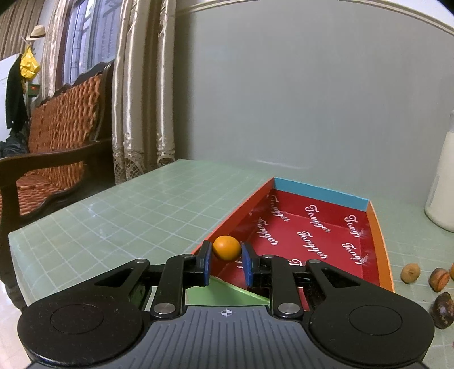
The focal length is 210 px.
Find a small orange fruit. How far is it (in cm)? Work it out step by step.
Location: (226, 247)
Edge pixels: (225, 235), (228, 261)
Size in the image = sqrt((228 - 225)^2 + (261 - 235)^2) = 26 px
Physical size ≈ 1.8 cm
Distance from the camera = focal length * physical size / size in the image = 210 * 1.8 / 26 = 14.5 cm
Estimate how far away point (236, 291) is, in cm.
12.9
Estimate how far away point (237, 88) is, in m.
0.550
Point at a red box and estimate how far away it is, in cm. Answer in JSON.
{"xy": [312, 227], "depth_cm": 30.6}
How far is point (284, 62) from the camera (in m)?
0.464
